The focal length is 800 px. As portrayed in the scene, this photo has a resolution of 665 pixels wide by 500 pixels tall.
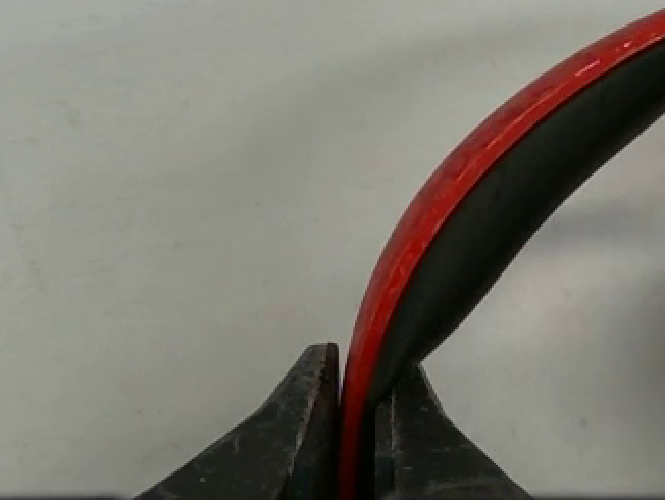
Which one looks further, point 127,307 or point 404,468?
point 127,307

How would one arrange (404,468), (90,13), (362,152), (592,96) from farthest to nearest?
(90,13) > (362,152) > (592,96) > (404,468)

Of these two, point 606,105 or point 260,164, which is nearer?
point 606,105

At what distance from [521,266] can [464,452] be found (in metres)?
0.20

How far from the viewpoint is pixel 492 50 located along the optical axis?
0.954 ft

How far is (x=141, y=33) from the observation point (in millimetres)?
312

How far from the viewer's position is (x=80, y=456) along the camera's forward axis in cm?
29.5

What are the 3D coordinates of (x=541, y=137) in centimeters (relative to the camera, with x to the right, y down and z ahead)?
(3.0, -1.6, 11.5)

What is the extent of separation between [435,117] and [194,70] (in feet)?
0.30

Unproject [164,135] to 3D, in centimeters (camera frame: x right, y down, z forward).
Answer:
(-6.2, -4.2, 30.5)

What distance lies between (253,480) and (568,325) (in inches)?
8.26

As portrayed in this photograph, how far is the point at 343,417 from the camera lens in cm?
11.9

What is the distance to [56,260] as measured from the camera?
0.31m

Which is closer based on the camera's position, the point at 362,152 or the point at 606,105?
the point at 606,105

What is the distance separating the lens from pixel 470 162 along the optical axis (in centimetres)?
11.6

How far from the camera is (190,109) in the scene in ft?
1.00

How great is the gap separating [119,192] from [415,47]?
12.2cm

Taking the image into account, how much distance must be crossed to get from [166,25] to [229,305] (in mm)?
109

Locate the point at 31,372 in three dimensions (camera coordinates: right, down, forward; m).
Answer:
(-0.110, 0.045, 0.302)

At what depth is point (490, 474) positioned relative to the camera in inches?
3.37

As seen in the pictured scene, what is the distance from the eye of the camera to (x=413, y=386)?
0.12m

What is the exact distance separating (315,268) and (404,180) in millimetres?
45

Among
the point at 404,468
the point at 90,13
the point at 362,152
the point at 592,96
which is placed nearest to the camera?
the point at 404,468
